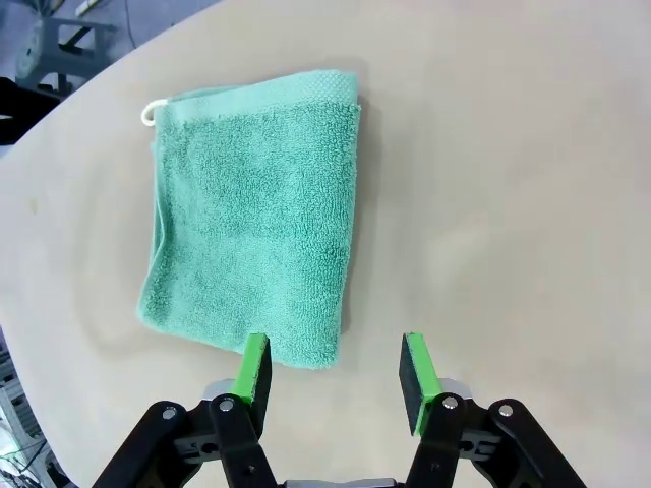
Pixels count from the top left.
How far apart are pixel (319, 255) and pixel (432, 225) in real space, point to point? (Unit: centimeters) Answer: I'd say 8 centimeters.
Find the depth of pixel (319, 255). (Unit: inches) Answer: Approximately 9 inches.
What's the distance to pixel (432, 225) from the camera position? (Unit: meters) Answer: Roughly 0.23 meters from the viewpoint.
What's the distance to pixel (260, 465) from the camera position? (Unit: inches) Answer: Depth: 3 inches.
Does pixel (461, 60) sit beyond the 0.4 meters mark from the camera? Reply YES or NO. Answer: NO
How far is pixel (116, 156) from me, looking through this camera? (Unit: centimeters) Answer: Maybe 30 centimeters.
